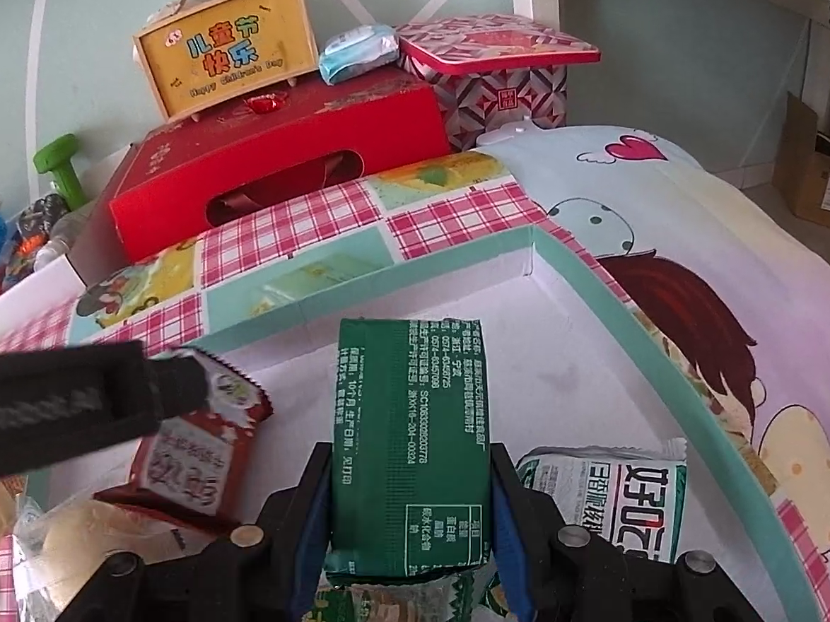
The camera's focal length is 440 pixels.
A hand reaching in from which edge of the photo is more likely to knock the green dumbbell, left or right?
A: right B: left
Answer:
B
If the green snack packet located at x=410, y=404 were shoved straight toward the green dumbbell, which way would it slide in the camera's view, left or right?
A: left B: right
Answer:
A
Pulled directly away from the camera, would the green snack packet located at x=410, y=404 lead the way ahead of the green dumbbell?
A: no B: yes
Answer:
A
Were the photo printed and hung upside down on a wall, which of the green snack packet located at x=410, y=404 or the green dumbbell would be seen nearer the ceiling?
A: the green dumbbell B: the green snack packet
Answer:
B
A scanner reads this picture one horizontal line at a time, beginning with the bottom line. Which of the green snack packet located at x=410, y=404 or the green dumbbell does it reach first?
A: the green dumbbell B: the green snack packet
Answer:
B
